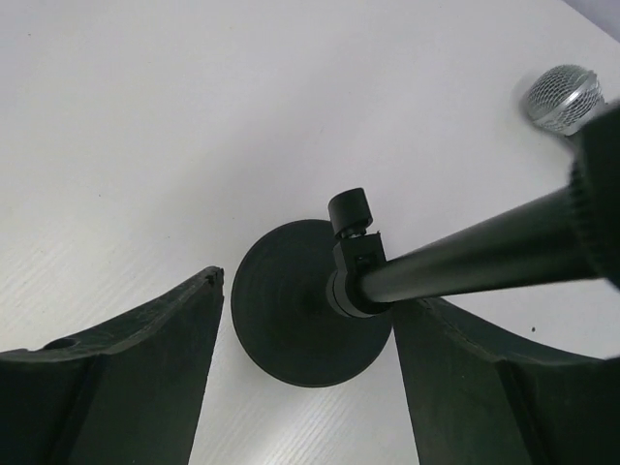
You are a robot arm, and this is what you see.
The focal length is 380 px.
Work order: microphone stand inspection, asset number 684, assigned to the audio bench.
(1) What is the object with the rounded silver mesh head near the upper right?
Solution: A microphone
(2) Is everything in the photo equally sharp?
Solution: No, the dark shape closest to the camera at the right edge is blurry.
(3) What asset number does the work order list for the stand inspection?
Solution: 684
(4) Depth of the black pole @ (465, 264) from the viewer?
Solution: about 74 millimetres
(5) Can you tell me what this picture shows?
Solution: A close view from above of a black stand with a round base and a pole on a pale surface, with dark gripper fingers on either side and a silver mesh microphone head at the upper right.
